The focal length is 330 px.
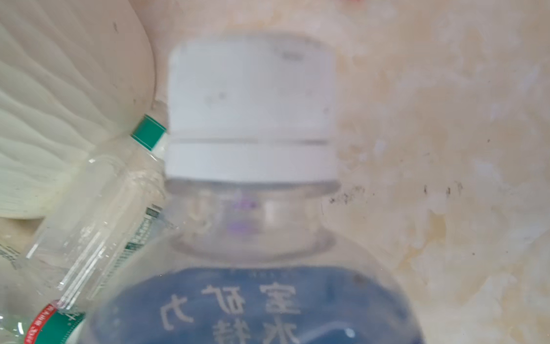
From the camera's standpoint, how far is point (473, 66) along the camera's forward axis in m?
0.273

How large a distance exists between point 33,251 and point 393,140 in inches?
10.67

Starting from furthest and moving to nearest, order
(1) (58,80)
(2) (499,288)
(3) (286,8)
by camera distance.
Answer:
1. (3) (286,8)
2. (2) (499,288)
3. (1) (58,80)

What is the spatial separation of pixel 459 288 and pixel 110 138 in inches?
10.56

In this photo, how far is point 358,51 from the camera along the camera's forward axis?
283 millimetres

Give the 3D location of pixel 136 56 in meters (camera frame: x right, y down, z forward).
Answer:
(-0.111, -0.084, 0.257)

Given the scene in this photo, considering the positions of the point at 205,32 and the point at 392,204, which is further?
the point at 205,32

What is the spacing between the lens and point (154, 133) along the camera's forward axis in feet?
0.753

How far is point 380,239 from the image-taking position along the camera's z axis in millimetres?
245

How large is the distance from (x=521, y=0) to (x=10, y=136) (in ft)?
1.208

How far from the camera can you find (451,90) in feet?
0.885

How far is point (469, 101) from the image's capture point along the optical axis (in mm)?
267

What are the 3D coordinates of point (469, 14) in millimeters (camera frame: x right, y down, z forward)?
(151, -114, 284)

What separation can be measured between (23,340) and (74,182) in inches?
4.10

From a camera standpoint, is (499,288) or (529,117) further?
(529,117)

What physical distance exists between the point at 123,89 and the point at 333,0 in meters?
0.189

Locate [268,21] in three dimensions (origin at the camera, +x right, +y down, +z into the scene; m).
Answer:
(-0.007, -0.121, 0.299)

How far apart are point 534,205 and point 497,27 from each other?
0.431 feet

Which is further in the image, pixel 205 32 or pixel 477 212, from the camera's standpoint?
pixel 205 32

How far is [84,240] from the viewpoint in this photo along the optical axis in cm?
21.1

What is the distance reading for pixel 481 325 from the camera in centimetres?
22.7

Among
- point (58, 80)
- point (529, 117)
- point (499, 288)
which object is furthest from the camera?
point (529, 117)

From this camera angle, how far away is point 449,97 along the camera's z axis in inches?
10.57
